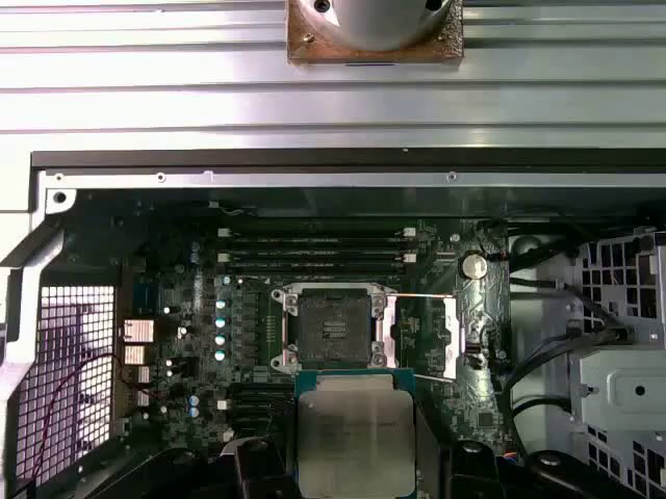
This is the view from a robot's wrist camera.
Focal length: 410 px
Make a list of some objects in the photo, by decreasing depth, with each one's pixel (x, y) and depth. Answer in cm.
- black cable: [533, 258]; 34.5 cm
- black cable: [547, 341]; 34.4 cm
- black RAM module slot: [288, 254]; 34.0 cm
- black RAM module slot: [276, 261]; 34.0 cm
- green computer motherboard: [216, 277]; 34.0 cm
- black RAM module slot: [250, 272]; 34.0 cm
- black RAM module slot: [365, 232]; 33.9 cm
- black RAM module slot: [322, 265]; 33.9 cm
- black RAM module slot: [233, 243]; 33.5 cm
- black cable: [564, 403]; 33.5 cm
- black RAM module slot: [245, 388]; 33.1 cm
- black RAM module slot: [256, 399]; 33.0 cm
- black RAM module slot: [251, 417]; 32.7 cm
- black RAM module slot: [244, 412]; 32.7 cm
- black RAM module slot: [262, 421]; 32.7 cm
- black RAM module slot: [248, 431]; 32.7 cm
- black cable: [610, 319]; 30.2 cm

